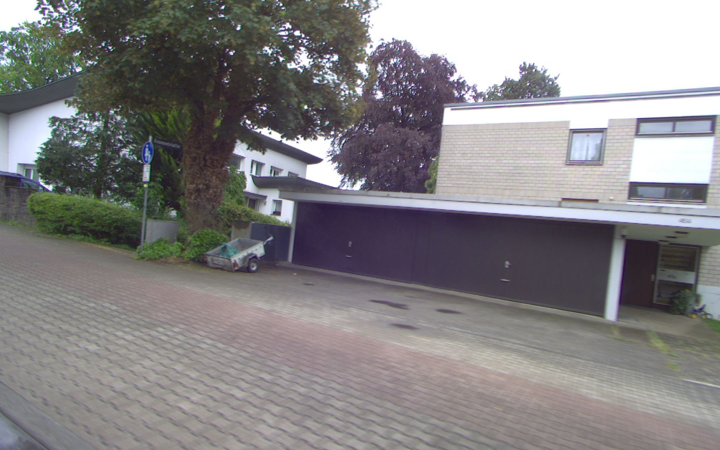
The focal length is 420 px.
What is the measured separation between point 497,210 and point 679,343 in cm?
470

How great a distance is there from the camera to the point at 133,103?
12.9 metres

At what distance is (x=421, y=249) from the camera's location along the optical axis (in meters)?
12.6

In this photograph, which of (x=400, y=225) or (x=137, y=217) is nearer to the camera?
(x=400, y=225)

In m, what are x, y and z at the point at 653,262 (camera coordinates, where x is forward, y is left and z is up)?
(14.10, -10.05, -1.23)

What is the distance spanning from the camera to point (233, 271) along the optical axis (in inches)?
440

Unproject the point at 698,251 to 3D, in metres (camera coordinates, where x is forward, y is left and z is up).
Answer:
(13.43, -11.05, -0.84)

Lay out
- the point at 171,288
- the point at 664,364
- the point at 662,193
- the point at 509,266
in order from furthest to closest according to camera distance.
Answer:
the point at 662,193 > the point at 509,266 > the point at 171,288 > the point at 664,364

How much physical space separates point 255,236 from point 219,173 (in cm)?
225

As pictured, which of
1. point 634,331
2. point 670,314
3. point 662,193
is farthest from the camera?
point 662,193

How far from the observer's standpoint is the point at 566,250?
1057 centimetres

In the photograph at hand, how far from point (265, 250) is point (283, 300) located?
4.62 meters

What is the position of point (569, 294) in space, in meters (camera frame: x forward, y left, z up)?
(10.42, -5.30, -1.69)

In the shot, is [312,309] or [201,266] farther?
[201,266]

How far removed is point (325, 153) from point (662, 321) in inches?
1271

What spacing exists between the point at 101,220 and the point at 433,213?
10.9 metres

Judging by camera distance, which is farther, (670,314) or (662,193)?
(662,193)

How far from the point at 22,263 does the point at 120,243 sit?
657 centimetres

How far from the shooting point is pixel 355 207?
46.1ft

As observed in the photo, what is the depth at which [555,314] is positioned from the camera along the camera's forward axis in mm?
10070

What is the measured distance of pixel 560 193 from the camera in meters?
15.8

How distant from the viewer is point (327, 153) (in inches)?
1567

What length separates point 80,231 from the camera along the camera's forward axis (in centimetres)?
1412
